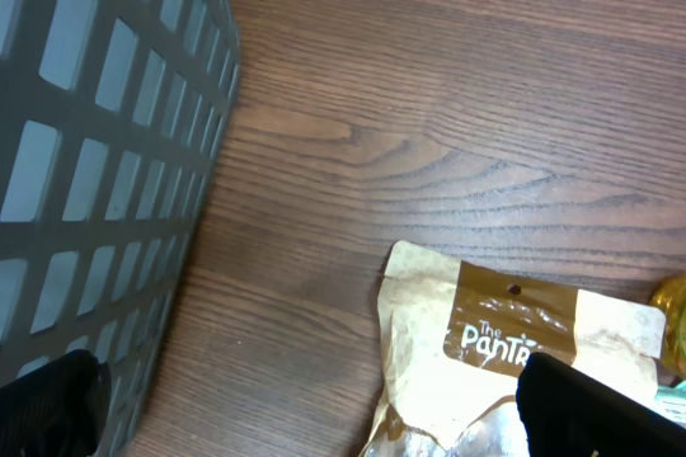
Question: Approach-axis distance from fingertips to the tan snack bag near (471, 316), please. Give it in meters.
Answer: 0.123 m

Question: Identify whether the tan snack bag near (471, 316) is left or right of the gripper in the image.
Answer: right

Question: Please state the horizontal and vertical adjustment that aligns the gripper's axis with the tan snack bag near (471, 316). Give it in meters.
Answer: right by 0.101 m, down by 0.079 m

